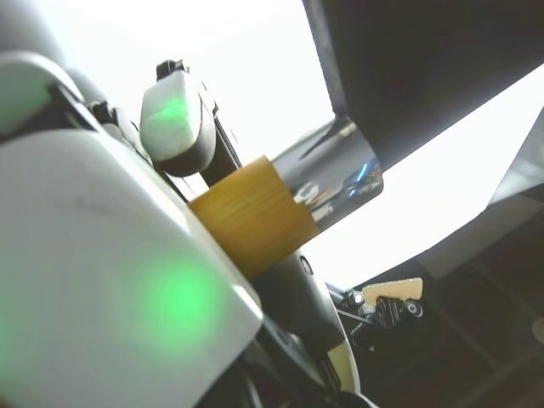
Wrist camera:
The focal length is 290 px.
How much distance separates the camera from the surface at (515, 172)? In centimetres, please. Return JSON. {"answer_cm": 53.9}
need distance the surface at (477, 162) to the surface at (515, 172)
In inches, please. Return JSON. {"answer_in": 5.7}
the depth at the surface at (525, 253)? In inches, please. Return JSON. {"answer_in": 63.5}
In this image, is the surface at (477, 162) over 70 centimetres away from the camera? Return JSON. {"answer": false}
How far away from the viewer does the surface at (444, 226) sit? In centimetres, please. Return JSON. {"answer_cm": 60.4}
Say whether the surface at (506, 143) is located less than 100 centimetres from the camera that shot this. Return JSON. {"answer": true}
